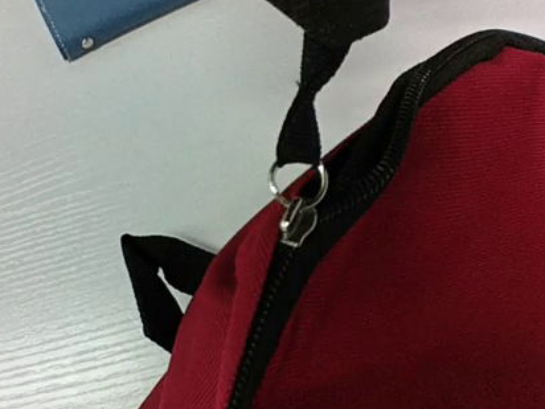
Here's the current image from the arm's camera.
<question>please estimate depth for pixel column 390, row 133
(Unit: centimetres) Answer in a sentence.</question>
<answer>The range from the camera to pixel column 390, row 133 is 10.7 cm.</answer>
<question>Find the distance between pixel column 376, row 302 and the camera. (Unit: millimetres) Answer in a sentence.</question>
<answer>The z-distance from the camera to pixel column 376, row 302 is 143 mm.</answer>
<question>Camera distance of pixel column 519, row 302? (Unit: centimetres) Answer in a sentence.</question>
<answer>The distance from the camera to pixel column 519, row 302 is 16.1 cm.</answer>
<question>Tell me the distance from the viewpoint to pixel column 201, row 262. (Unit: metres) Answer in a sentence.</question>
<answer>The z-distance from the camera to pixel column 201, row 262 is 0.209 m.</answer>
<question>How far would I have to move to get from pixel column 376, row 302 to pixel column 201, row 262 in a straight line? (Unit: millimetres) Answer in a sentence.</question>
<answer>Between pixel column 376, row 302 and pixel column 201, row 262, the distance is 94 mm.</answer>
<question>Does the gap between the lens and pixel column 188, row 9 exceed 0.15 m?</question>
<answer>yes</answer>
